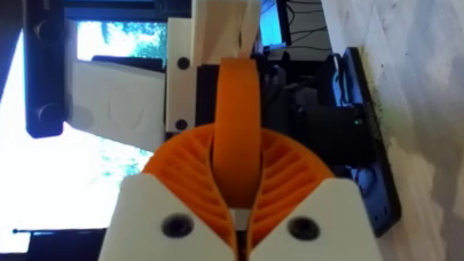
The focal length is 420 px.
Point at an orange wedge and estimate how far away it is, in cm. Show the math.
Position in the image: (235, 116)
Edge pixels: (214, 132), (260, 134)
Span in pixels = √((260 - 214)² + (134 - 132)²) = 46 px
Real span ≈ 1.6 cm
Distance = focal length · real span / span in pixels = 420 · 1.6 / 46 = 14.6 cm
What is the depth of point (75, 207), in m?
2.232
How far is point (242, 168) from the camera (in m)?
0.142
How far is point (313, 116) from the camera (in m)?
0.425
